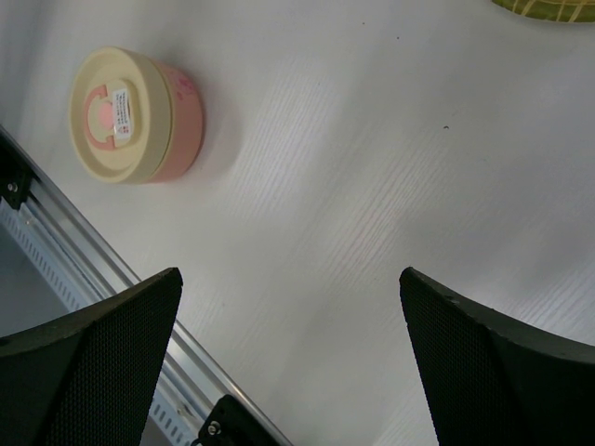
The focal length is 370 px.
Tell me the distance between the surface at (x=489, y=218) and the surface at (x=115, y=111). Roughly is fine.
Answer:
30 centimeters
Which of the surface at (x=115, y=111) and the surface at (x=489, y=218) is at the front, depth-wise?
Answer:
The surface at (x=489, y=218)
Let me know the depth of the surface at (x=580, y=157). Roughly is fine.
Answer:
21 centimeters
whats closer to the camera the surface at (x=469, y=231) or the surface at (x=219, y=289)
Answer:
The surface at (x=469, y=231)
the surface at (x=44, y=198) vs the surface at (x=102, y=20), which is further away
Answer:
The surface at (x=44, y=198)
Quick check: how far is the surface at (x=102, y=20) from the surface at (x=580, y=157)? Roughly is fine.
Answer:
47 centimeters
